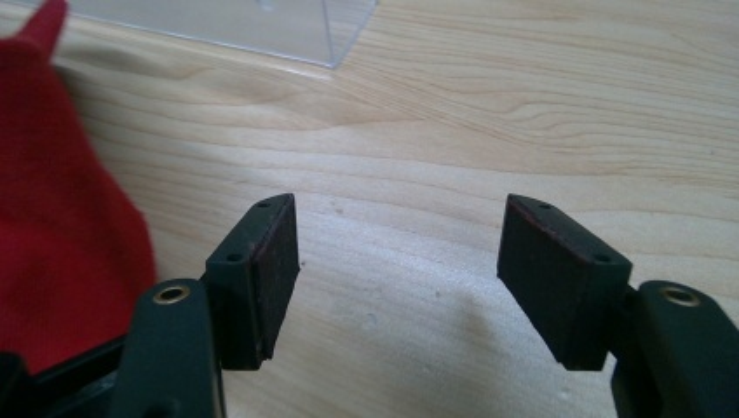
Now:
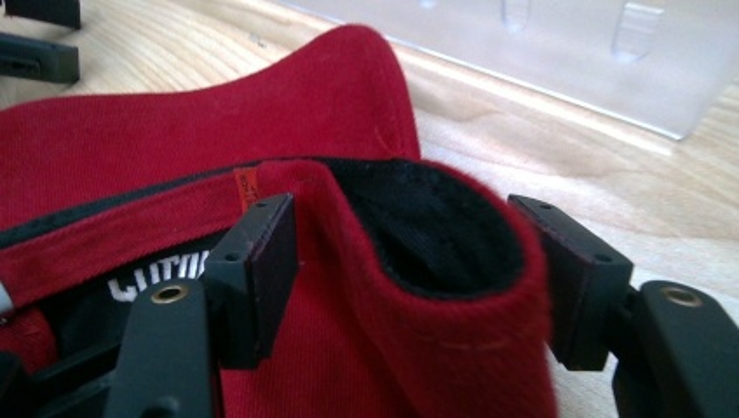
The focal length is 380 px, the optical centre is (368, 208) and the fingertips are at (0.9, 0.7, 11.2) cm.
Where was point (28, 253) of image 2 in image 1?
out of view
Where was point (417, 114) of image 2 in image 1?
[144, 79]
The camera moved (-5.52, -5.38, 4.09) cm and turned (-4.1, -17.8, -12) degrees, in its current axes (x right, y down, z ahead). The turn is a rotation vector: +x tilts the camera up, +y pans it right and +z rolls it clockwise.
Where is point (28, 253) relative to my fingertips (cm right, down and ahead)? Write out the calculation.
In image 1: out of view, so can't triangulate
Estimated depth ≈ 9.9 cm
Right of the camera = (x − centre x) × depth / focal length = (28 − 368) × 9.9 / 380 = -8.9 cm
Down from the camera = (y − centre y) × depth / focal length = (253 − 208) × 9.9 / 380 = 1.2 cm
Offset = (right, down, depth) − fingertips = (-8.9, 1.2, 9.9) − (0.9, 0.7, 11.2) = (-9.8, 0.5, -1.3) cm
Would the fingertips close on that exact spot? no
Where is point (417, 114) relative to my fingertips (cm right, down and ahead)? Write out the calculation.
In image 1: (144, 79)
Lens distortion: small
Corrected for the turn = (144, 79) rotated by (4.1, 17.8, 12) degrees = (308, 35)
Shift in x = 308 − 417 = -109 px
Pixels from centre = 308 − 368 = -60 px
Depth = (focal length × move right − pixels from centre × move ahead) / shift = (380 × (-5.52) − (-60) × 4.09) / (-109) = (-2097.6 − (-245.4)) / (-109) = -1852.2 / (-109) = 17.0 cm
Right of the camera = (x − centre x) × depth / focal length = (417 − 368) × 17.0 / 380 = 2.2 cm
Down from the camera = (y − centre y) × depth / focal length = (114 − 208) × 17.0 / 380 = -4.2 cm
Offset = (right, down, depth) − fingertips = (2.2, -4.2, 17.0) − (0.9, 0.7, 11.2) = (1.3, -4.9, 5.8) cm
Would the fingertips close on that exact spot? no
